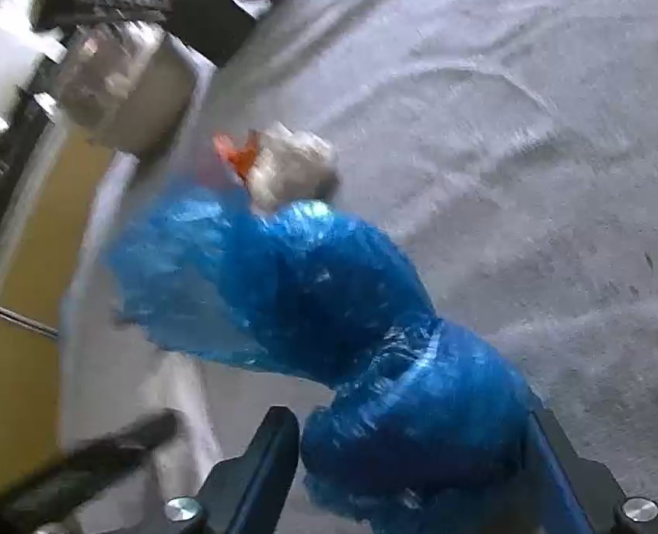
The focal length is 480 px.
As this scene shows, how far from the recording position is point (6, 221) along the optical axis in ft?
2.097

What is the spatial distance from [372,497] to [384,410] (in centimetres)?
2.9

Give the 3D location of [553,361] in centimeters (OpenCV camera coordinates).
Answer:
(7.5, 3.2, 14.7)

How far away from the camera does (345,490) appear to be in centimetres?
11.1

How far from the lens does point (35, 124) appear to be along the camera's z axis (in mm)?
697

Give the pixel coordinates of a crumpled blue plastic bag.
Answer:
(365, 332)

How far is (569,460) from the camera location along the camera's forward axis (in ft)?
0.271

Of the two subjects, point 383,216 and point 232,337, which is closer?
point 232,337

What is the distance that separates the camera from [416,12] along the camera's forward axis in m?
0.293

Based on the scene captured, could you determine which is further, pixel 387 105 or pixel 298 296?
pixel 387 105

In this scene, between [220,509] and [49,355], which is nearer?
[220,509]

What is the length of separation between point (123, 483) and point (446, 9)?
414 mm

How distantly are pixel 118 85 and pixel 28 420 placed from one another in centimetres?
49.2

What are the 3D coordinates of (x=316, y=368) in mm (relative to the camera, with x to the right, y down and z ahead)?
(-3, 25, 116)

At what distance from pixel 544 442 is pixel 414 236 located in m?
0.134

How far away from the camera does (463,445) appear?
0.100 m

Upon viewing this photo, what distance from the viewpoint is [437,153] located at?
0.224 meters

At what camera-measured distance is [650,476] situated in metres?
0.109
